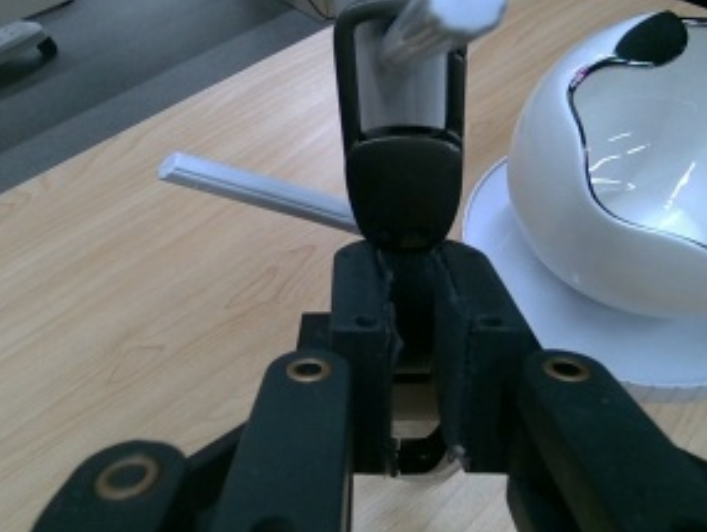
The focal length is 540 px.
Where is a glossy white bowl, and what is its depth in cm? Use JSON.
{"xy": [681, 191], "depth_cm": 27.2}
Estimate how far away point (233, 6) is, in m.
1.648
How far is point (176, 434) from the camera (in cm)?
25.0
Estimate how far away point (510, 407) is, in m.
0.079
